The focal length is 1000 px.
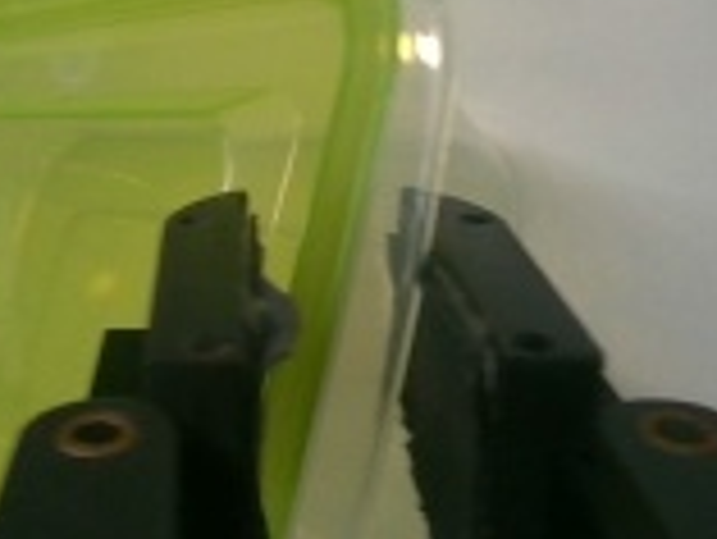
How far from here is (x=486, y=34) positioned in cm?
15.7

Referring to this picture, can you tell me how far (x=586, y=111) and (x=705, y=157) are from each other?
0.019 m

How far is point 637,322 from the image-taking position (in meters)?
0.132

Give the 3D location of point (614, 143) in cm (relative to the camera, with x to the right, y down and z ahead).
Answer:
(3.4, -1.7, 14.0)

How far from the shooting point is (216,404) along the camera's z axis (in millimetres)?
74

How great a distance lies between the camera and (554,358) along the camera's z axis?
0.075 meters

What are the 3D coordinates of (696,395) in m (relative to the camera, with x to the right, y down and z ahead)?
(0.040, 0.015, 0.126)

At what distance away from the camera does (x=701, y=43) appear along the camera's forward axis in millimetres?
136

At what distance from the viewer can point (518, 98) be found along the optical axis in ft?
0.496

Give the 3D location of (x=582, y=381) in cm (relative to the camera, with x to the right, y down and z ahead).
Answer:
(1.6, 0.8, 7.5)

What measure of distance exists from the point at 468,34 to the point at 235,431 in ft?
0.333

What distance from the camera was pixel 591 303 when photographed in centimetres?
13.7

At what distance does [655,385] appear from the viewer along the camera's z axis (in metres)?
0.129

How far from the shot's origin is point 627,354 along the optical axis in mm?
132
